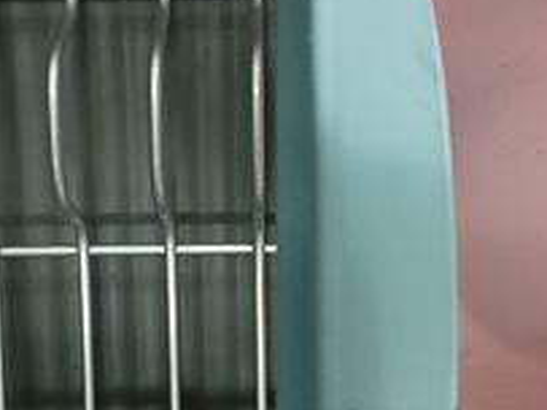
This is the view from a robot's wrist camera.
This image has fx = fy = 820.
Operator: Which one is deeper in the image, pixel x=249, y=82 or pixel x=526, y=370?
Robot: pixel x=249, y=82
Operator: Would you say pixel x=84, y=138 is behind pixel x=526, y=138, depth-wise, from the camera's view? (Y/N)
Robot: Y
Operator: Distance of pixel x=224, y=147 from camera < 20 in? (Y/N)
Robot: Y
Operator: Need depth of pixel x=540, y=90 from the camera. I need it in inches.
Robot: 8.1 in
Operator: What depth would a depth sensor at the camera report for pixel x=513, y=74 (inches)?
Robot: 8.4 in
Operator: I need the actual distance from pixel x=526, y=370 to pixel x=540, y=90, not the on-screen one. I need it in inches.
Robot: 2.8 in
